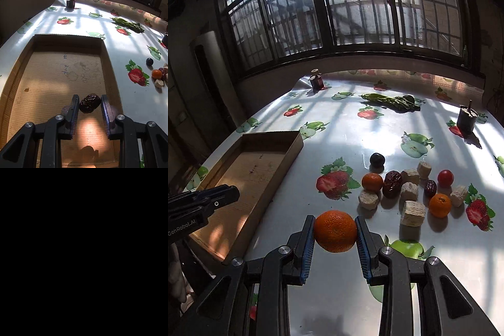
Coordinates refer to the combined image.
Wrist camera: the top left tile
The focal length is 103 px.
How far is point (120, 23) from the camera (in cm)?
48.9
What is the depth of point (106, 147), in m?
0.138
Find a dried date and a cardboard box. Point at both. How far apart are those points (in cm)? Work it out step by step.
Dried date: at (90, 103), depth ≈ 11.7 cm
Cardboard box: at (107, 58), depth ≈ 23.7 cm
Offset in the image plane ≈ 7.7 cm
Depth offset = 23.7 − 11.7 = 12.0 cm
Straight-line distance = √(offset in the image plane² + depth offset²) = √(7.7² + 12.0²) = 14.3 cm
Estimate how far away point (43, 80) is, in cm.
20.4
